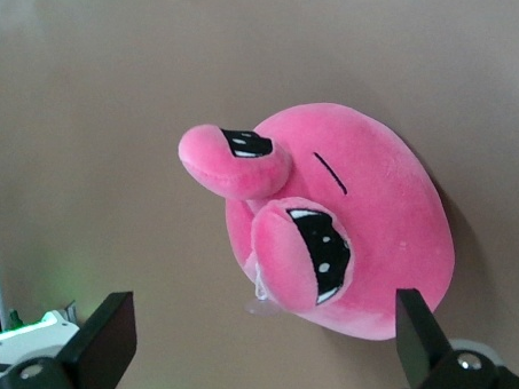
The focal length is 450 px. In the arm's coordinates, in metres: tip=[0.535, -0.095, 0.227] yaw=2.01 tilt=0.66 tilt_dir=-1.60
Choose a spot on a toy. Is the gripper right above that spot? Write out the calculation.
Toy: at (336, 221)
Where the gripper would land: (394, 262)
Offset right in the image ≈ -0.013 m
Offset up in the image ≈ 0.026 m
Image right, in the arm's axes = (cos(yaw), sin(yaw)) = (cos(2.01), sin(2.01)) = (-0.425, 0.905)
Image up, in the arm's axes = (-sin(yaw), cos(yaw)) = (-0.905, -0.425)
Move = offset right × image right + offset up × image up = -0.013 × (-0.425, 0.905) + 0.026 × (-0.905, -0.425) = (-0.018, -0.023) m
Goal = tip + move = (0.535, -0.095) + (-0.018, -0.023) = (0.517, -0.118) m
Length of the move = √((-0.018)² + (-0.023)²) = 0.029 m
Lined up (within 0.02 m)? 0.029 ≥ 0.02, so no
